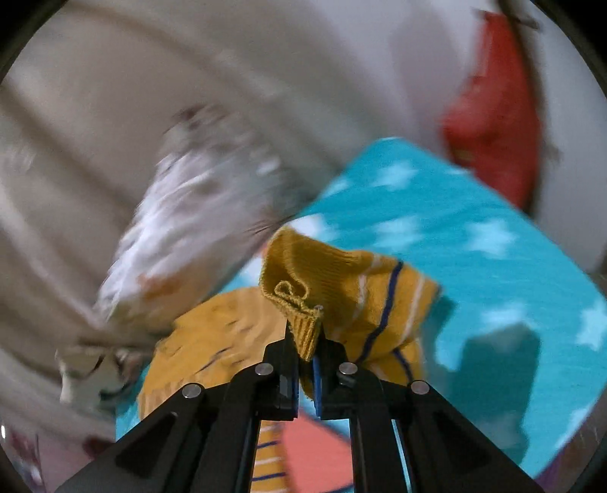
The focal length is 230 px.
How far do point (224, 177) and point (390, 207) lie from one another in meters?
0.233

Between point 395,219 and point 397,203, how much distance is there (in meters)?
0.025

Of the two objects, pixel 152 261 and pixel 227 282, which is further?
pixel 227 282

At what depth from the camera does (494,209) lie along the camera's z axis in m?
0.195

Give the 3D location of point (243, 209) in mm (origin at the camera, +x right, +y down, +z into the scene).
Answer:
(-86, -79, 348)

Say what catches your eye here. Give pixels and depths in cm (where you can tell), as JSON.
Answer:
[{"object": "red bag", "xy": [493, 125]}, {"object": "blanket", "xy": [474, 235], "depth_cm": 20.3}]

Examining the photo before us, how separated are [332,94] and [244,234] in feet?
0.895

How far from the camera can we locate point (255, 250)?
1.341 ft

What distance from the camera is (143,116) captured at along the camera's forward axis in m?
0.242

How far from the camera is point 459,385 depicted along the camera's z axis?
0.150 m

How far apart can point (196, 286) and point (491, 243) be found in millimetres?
448

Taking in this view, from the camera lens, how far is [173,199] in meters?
0.299

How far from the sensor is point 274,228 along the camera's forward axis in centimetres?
40.8

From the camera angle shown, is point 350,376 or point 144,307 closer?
point 350,376

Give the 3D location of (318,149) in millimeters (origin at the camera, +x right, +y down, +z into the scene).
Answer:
(30, -180, 346)

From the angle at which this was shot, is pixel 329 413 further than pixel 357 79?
No

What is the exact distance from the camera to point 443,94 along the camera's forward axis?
0.415m

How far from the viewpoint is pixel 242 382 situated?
68 mm
